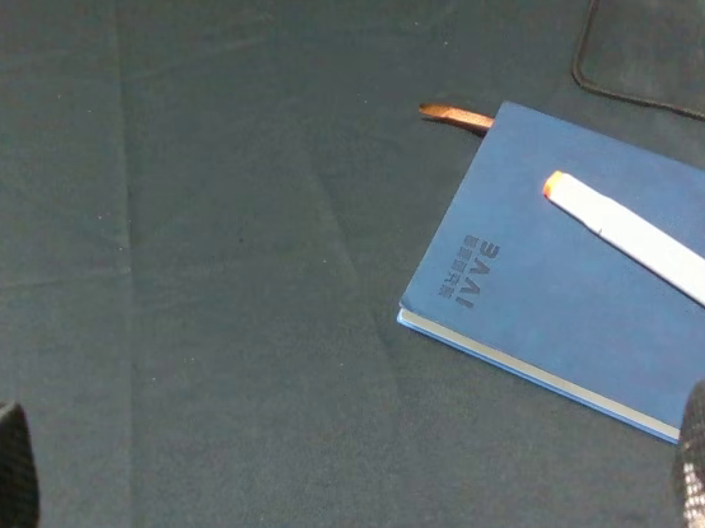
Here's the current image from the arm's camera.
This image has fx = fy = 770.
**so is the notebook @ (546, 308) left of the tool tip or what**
No

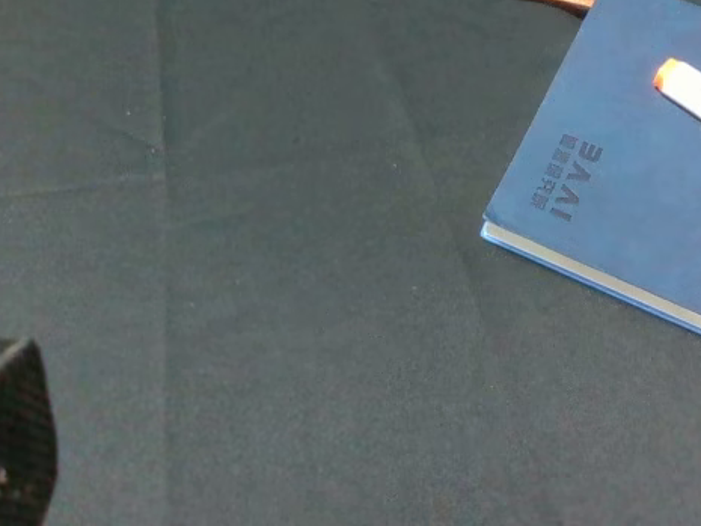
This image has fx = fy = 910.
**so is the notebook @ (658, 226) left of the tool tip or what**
No

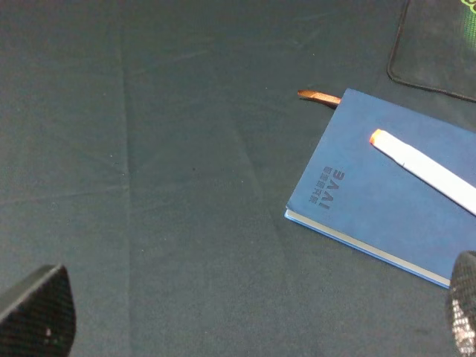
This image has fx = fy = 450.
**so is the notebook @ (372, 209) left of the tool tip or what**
No

